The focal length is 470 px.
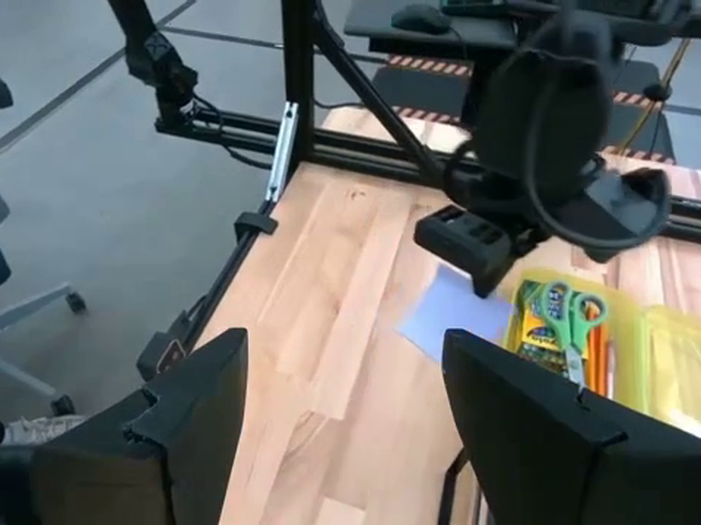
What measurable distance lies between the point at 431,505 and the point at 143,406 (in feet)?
1.506

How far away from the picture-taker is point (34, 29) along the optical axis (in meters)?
2.974

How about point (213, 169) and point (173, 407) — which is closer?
point (173, 407)

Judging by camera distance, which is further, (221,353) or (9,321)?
(9,321)

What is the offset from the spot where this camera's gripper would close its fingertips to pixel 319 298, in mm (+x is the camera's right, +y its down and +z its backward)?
(-42, 27, -505)

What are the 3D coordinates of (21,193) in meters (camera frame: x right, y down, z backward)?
(-1.438, -0.304, -1.922)

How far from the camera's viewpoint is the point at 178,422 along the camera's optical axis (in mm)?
62

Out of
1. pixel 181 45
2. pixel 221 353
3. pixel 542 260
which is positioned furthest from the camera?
pixel 181 45

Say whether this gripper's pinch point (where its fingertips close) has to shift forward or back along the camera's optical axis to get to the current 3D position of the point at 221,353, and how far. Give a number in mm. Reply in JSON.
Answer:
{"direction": "back", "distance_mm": 22}

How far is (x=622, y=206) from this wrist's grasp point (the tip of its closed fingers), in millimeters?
277

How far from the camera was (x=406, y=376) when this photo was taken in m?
0.548

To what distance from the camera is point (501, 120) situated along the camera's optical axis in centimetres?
26.5

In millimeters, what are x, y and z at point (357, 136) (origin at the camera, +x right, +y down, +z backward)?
(9, -218, -821)

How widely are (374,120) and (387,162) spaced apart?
0.127m

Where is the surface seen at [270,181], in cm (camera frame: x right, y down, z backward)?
(-12.7, -12.8, -73.7)

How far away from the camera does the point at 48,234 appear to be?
5.839ft

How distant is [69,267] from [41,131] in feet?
3.287

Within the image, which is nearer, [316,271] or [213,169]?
[316,271]

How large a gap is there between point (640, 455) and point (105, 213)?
6.920 feet

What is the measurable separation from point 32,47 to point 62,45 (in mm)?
183

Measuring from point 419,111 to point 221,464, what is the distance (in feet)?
8.364

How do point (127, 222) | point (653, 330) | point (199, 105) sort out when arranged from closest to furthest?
point (653, 330)
point (199, 105)
point (127, 222)

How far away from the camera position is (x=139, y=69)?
0.729m

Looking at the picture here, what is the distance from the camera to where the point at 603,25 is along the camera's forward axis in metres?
0.252

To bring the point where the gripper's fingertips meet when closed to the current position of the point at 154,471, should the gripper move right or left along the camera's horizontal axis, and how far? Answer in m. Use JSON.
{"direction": "left", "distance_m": 0.023}

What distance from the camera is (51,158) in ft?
6.857

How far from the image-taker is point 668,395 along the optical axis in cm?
55.5
